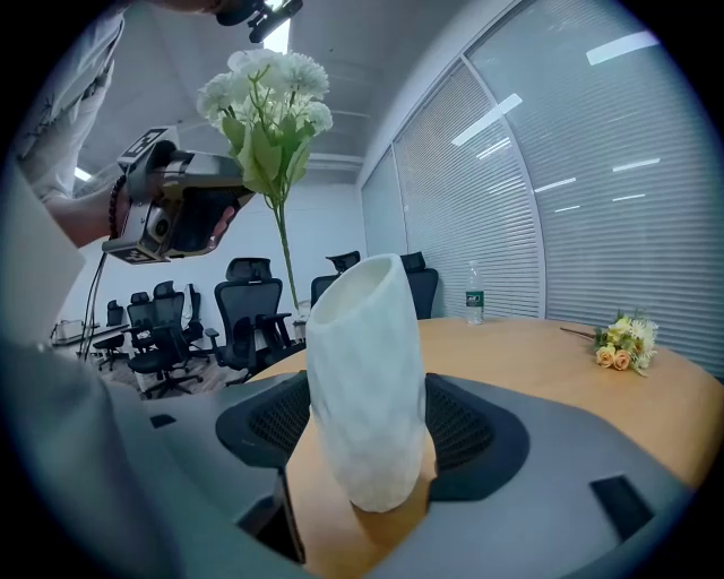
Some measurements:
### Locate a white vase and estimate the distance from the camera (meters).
x=365, y=372, 0.07 meters

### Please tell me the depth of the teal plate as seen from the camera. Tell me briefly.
This image doesn't seem to have a teal plate in it.

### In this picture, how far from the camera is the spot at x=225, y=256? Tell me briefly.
2.26 meters or so.

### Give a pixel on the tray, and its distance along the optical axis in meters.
I can't tell, because I don't see any tray.

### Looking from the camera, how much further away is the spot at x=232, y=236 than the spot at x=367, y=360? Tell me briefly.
2.22 meters.

